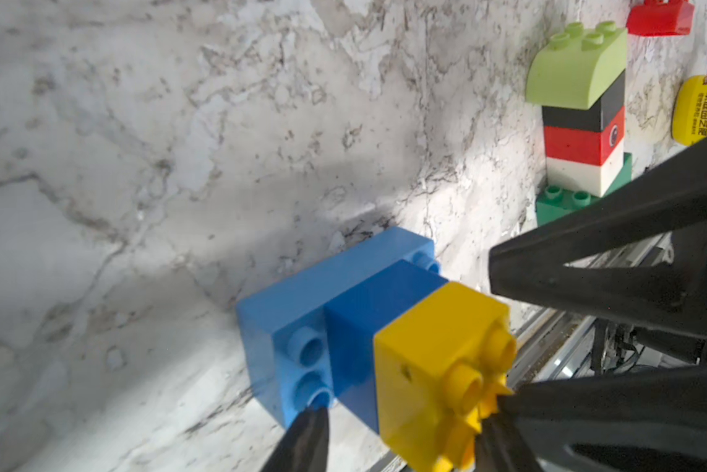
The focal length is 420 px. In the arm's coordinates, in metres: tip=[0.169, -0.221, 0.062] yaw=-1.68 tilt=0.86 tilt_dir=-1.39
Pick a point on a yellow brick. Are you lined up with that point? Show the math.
Yellow brick: pixel (428, 366)
Going straight down, the gripper lands at: (398, 428)
Gap right in the picture ≈ 0.000 m
Gap up in the picture ≈ 0.019 m
Picture right, in the arm's axes = (cos(yaw), sin(yaw)) = (cos(-1.68), sin(-1.68)) = (-0.109, -0.994)
Picture up, in the arm's axes = (-sin(yaw), cos(yaw)) = (0.994, -0.109)
Move = gap right × picture right + gap up × picture up = 0.000 × (-0.109, -0.994) + 0.019 × (0.994, -0.109) = (0.019, -0.002) m
Target = tip + move = (0.169, -0.221) + (0.019, -0.002) = (0.188, -0.223) m
Distance to move = √(0.019² + (-0.002)²) = 0.019 m
Lined up (within 0.02 m)? 0.019 < 0.02, so yes
